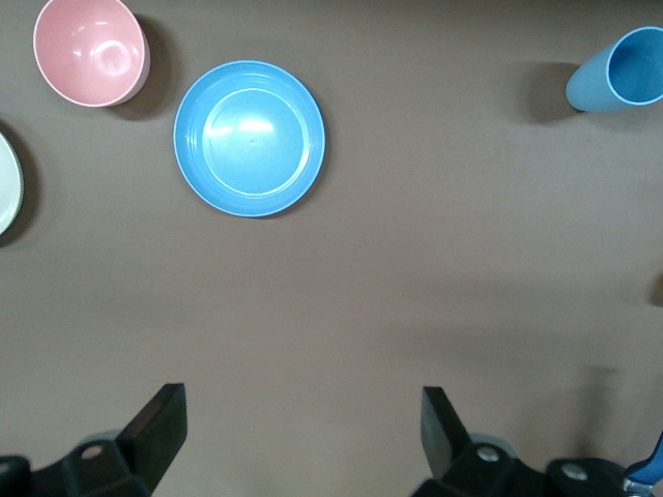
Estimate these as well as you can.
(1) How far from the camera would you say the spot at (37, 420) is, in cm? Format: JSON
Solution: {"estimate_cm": 62.1}
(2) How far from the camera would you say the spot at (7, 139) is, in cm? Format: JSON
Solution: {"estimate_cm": 55.1}
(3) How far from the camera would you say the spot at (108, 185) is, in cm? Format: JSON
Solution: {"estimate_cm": 55.7}
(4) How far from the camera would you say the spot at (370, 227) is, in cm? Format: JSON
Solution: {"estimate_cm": 55.5}
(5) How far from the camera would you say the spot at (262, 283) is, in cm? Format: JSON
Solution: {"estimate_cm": 57.3}
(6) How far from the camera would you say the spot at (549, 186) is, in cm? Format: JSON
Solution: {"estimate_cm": 53.9}
